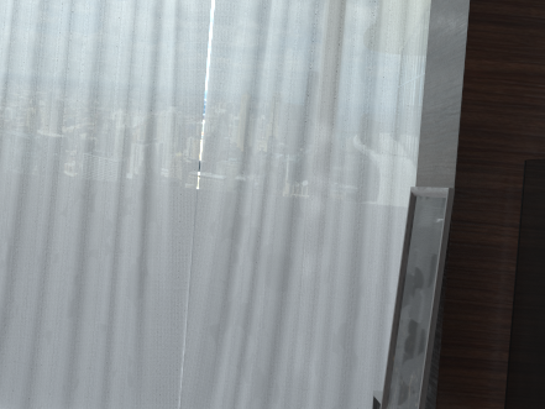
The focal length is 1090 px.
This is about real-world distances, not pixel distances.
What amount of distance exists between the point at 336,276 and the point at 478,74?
185cm

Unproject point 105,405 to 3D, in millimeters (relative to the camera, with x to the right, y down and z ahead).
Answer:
(-684, 824, 4472)

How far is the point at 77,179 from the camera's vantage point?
4.49 metres

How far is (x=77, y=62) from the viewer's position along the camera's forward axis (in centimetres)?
448

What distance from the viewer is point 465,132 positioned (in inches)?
113

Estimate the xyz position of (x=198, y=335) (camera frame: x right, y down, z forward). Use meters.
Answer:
(-0.31, 0.54, 4.53)

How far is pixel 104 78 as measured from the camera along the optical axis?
444 centimetres

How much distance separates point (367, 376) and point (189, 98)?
4.48 feet

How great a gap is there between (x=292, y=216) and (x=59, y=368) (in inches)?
45.1

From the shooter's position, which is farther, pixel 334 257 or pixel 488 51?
pixel 334 257

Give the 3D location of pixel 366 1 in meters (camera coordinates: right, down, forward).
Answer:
(0.39, -0.84, 4.52)

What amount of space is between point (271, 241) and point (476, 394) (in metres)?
1.80

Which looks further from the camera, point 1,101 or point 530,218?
point 1,101

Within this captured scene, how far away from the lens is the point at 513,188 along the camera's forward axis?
9.44ft

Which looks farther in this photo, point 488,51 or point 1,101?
point 1,101

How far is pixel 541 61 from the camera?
287 centimetres

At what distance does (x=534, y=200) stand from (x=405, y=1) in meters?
2.02

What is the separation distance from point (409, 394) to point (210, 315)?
1618 mm

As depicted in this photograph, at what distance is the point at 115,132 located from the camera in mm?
4502

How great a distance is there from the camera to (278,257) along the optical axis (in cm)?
453

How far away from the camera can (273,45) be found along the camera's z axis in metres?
4.54
